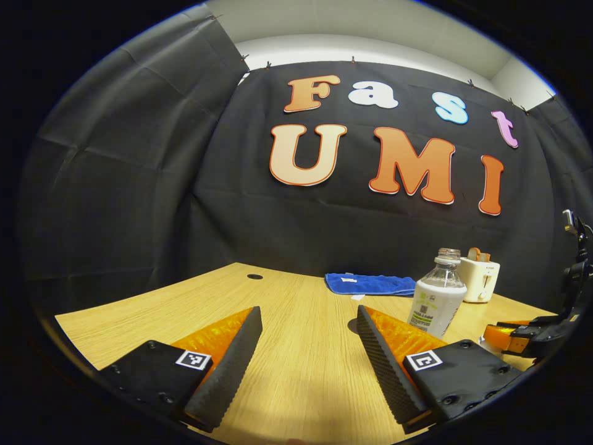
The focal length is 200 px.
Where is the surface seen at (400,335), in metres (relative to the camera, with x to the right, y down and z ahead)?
(0.062, 0.078, 0.089)

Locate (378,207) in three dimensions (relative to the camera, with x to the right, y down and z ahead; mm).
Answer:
(315, -65, 708)

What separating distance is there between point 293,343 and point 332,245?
1.713 ft

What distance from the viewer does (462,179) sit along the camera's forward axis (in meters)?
0.602

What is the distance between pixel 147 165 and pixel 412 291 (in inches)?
41.36

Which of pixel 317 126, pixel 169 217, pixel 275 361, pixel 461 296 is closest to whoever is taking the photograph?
pixel 461 296

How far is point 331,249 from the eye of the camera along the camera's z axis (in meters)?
0.763

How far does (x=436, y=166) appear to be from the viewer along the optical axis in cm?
62.8

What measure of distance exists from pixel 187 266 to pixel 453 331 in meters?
1.016

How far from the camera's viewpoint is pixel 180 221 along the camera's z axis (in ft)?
2.400

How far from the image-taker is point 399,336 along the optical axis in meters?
0.088

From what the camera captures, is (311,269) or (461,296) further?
(311,269)

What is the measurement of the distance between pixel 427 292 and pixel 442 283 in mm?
19

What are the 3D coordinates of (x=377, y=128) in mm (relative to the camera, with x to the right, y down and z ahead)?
(328, -449, 690)

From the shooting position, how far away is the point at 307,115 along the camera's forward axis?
787 mm

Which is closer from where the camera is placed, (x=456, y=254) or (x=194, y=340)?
(x=194, y=340)

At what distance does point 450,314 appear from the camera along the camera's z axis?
0.459ft

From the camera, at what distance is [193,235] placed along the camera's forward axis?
0.817 m

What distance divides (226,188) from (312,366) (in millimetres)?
808

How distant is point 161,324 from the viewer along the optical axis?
24.5 centimetres

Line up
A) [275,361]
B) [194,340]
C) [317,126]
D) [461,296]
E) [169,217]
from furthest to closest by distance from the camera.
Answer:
[317,126]
[169,217]
[275,361]
[461,296]
[194,340]

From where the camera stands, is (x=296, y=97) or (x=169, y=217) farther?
(x=296, y=97)

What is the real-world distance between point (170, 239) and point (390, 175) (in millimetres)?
909
